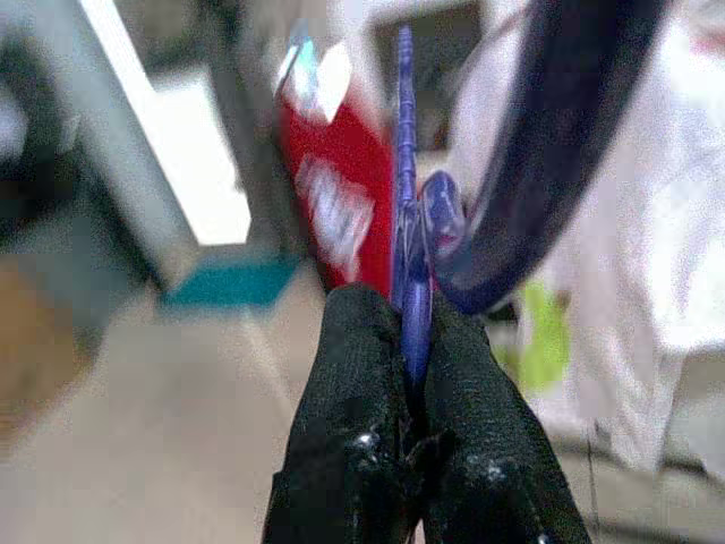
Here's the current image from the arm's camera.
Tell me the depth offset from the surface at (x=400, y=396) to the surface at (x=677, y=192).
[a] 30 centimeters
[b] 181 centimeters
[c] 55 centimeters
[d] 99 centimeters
[a] 30 centimeters

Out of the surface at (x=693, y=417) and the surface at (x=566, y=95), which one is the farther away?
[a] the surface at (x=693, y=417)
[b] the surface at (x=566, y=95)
[a] the surface at (x=693, y=417)

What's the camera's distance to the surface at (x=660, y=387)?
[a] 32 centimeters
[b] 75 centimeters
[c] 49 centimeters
[c] 49 centimeters

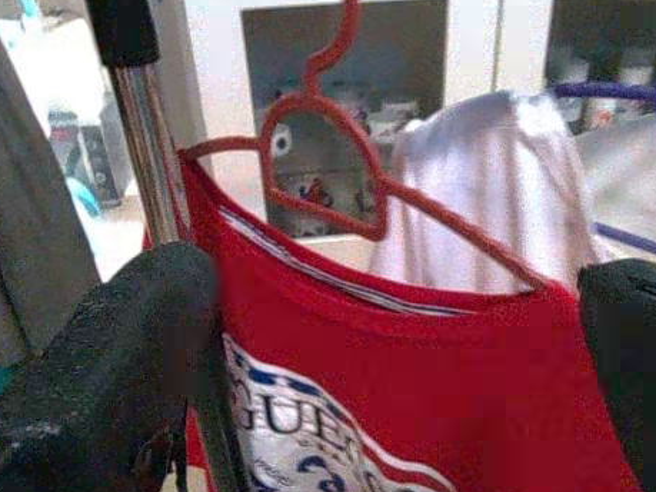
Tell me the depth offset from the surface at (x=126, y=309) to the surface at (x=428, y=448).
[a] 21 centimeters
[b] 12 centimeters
[a] 21 centimeters

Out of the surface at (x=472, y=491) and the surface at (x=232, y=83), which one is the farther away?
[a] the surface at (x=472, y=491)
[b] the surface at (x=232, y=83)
[b] the surface at (x=232, y=83)

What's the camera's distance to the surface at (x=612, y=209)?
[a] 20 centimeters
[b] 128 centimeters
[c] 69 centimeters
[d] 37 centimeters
[d] 37 centimeters

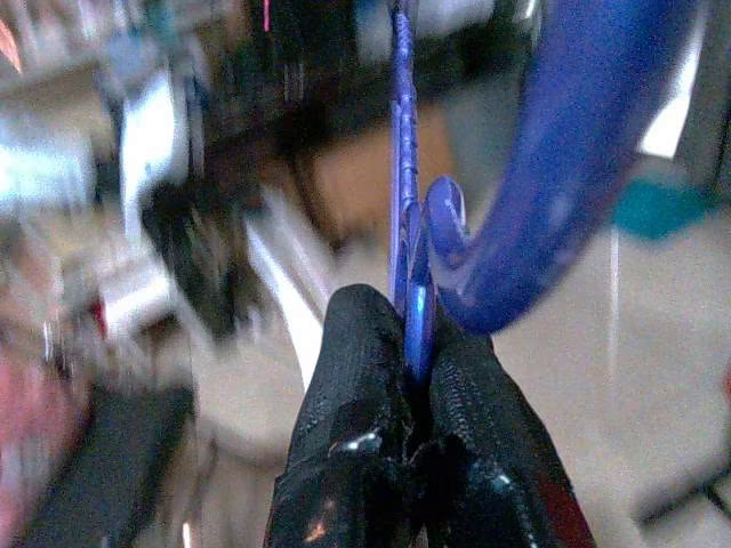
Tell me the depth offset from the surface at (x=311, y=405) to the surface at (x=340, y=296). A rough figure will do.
2 centimeters.

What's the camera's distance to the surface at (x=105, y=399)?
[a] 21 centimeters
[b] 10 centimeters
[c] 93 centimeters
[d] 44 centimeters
[c] 93 centimeters

